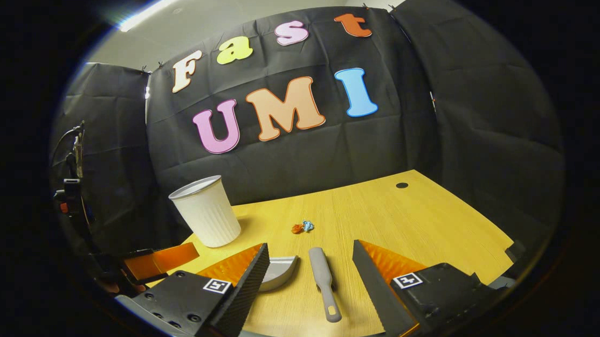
### how far is it point [337, 91] to point [221, 202]
In centimetres, please. Just the number.
78.8

### depth from camera for point [400, 263]
In centimetres, please. Just the number.
9.5

### quick q: point [265, 187] under 130 cm from the cam? (yes/no)
Yes

### Work out how far point [221, 202] is from the camera's viewpoint. In centimetres, please. Just the number.
58.4

### Need to know how much deeper point [205, 168] is than point [337, 91]. In centimetres, please. Just the number.
15.4

### What's the as-the-crow-flies distance from point [205, 168] to point [265, 187]? In centimetres, please. Just the number.
40.8

